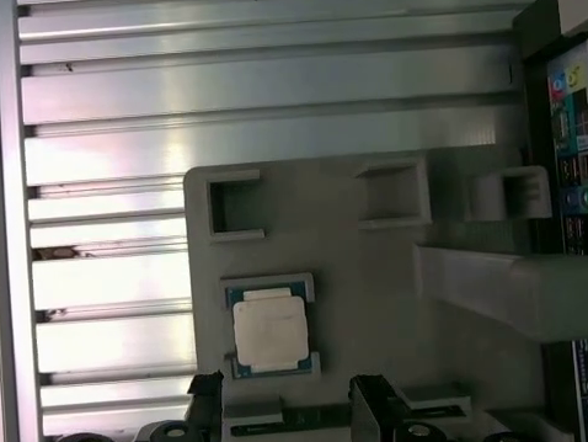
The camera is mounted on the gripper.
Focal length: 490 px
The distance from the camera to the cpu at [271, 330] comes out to 0.29 metres.
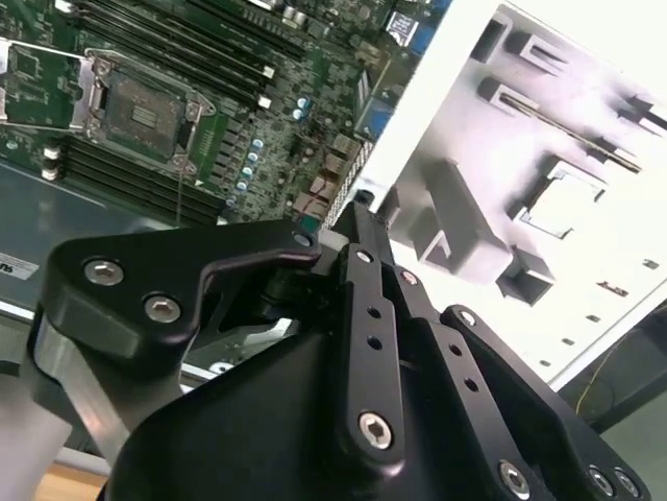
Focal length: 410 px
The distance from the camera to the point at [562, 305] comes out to 0.44 metres.
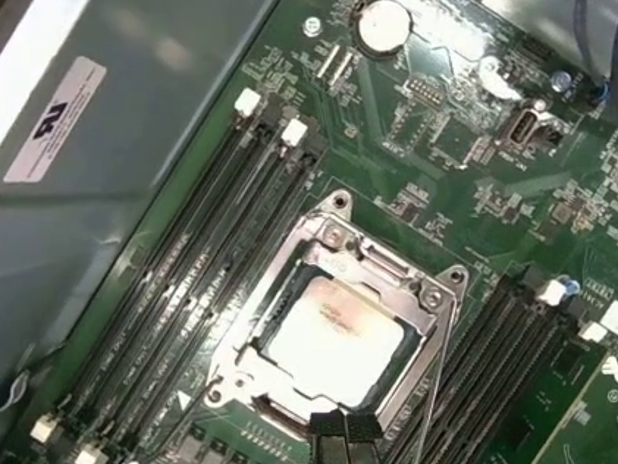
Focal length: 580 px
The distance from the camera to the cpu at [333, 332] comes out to 0.23 metres.
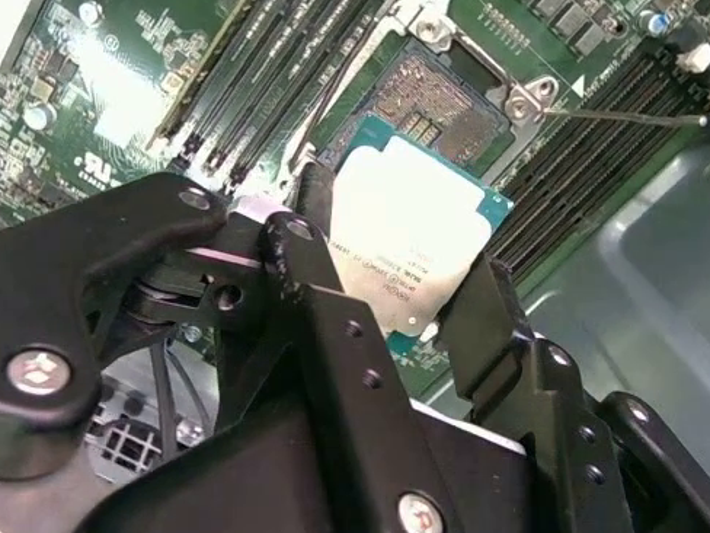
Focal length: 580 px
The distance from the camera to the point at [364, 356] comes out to 0.08 metres.
